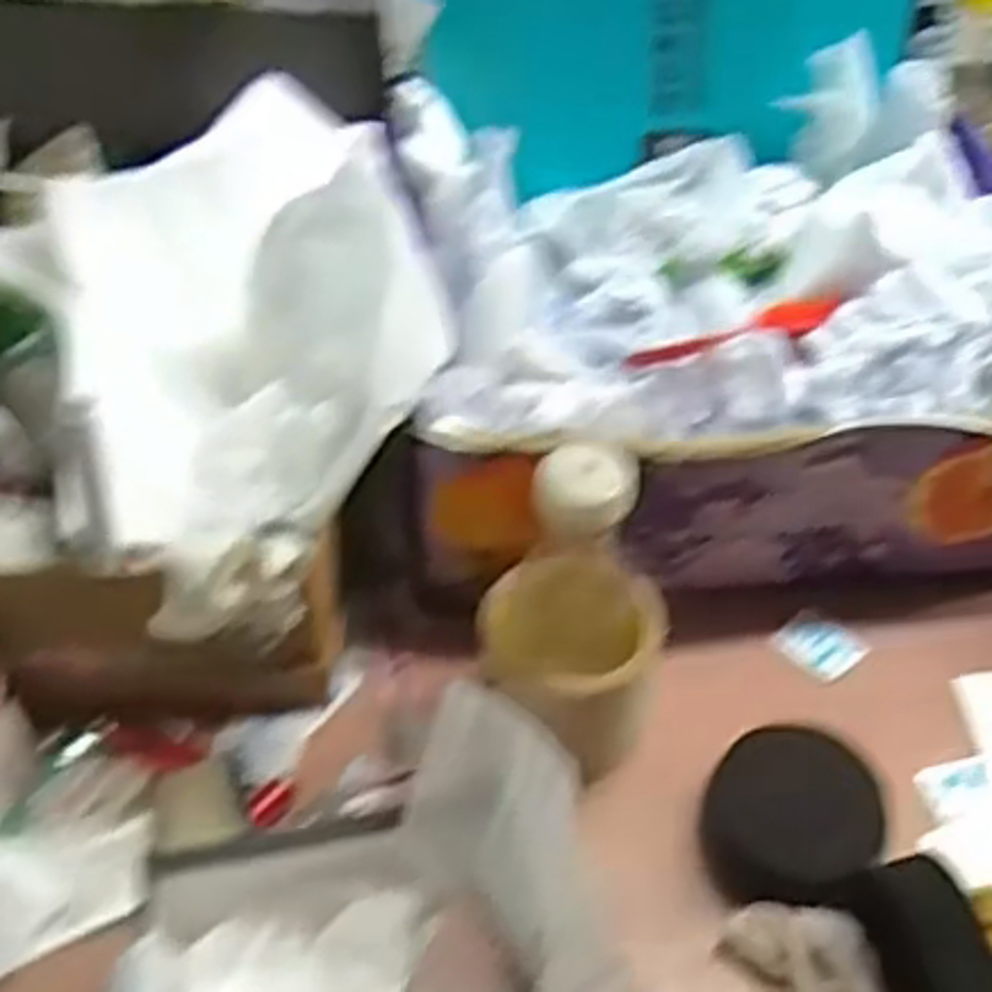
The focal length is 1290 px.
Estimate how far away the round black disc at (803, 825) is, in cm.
63.3
